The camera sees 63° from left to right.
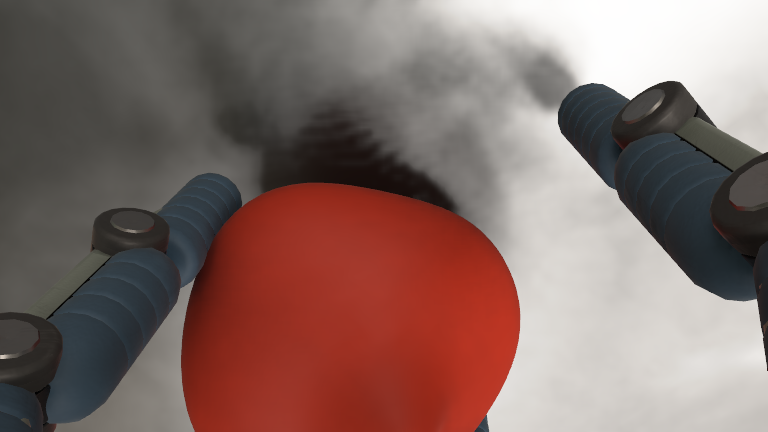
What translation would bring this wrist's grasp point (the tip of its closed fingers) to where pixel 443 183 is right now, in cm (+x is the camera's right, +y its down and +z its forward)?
(0.8, -2.3, 1.9)

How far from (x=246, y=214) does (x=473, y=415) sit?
75mm

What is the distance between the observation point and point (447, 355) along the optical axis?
0.453 ft

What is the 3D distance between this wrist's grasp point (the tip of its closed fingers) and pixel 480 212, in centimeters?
3.3

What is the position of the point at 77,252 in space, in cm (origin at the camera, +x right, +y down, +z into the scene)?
(-9.8, 1.2, 20.0)

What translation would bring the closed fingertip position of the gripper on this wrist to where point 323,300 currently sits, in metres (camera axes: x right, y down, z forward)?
(-0.022, 0.004, -0.036)

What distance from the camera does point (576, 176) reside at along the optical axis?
18.3cm

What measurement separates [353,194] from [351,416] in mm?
47

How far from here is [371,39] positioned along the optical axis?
0.170m

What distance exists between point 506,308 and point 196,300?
74mm

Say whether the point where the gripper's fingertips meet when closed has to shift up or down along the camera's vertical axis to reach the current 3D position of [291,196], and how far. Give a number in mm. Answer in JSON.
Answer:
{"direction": "up", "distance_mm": 18}

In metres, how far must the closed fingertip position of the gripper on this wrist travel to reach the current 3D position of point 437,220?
0.027

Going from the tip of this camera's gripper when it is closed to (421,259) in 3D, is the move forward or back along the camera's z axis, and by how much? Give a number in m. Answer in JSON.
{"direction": "back", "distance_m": 0.031}

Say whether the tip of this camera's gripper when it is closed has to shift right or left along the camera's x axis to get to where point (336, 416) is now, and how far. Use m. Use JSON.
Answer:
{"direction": "left", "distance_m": 0.019}

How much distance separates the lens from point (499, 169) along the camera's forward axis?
0.183 m

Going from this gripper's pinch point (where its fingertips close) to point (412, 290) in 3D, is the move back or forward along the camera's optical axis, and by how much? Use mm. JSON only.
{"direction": "back", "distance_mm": 33}

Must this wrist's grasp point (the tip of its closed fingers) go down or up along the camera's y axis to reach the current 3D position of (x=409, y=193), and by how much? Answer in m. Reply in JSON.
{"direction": "up", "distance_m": 0.020}

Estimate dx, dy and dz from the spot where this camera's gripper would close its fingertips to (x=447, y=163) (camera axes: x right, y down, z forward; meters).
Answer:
(0.009, -0.029, 0.017)

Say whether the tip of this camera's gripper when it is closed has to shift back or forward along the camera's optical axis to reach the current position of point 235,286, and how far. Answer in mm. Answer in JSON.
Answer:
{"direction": "back", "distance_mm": 33}

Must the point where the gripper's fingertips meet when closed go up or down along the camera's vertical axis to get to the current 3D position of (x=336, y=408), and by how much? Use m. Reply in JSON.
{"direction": "down", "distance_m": 0.027}
